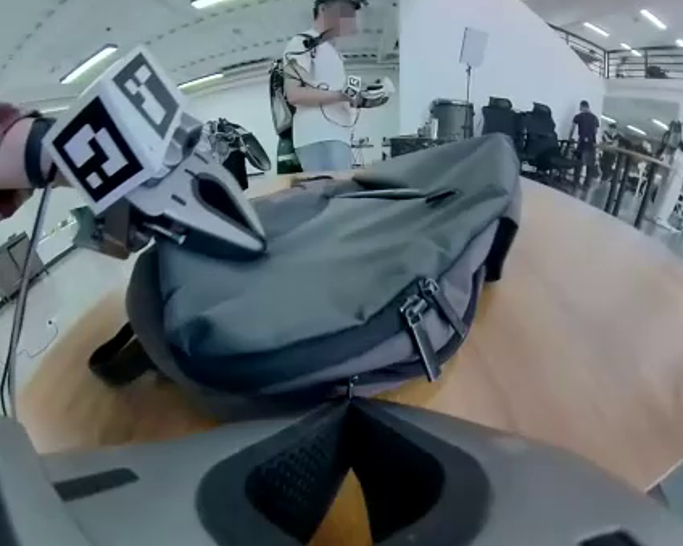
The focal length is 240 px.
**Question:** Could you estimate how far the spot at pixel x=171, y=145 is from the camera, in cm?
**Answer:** roughly 15.0 cm

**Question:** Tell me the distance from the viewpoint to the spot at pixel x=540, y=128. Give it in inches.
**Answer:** roughly 93.9 in

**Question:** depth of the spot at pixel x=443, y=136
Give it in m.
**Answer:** roughly 2.851 m

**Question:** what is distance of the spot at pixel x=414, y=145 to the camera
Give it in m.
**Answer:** roughly 1.666 m

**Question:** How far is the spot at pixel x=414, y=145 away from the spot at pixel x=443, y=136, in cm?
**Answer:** roughly 167.5 cm

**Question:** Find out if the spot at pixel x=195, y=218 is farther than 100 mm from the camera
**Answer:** yes

